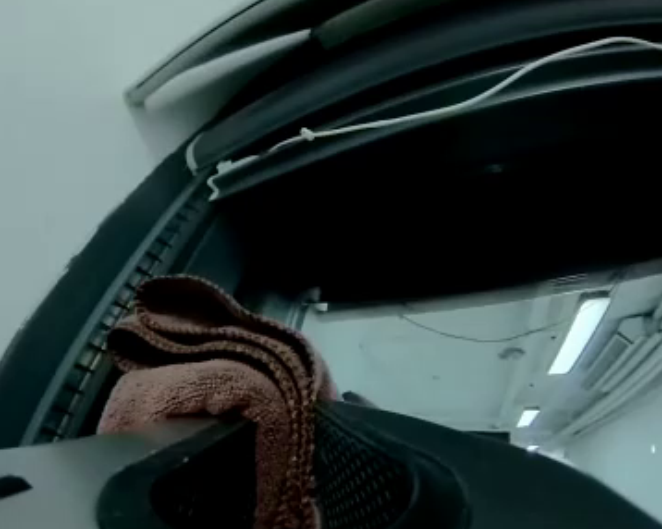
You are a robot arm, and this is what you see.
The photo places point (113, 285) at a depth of 16.3cm.
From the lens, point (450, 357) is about 245.9cm away.
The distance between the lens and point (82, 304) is 14.8cm.
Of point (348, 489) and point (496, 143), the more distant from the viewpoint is point (496, 143).
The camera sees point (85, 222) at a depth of 16.6cm.
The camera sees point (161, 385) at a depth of 7.2cm.
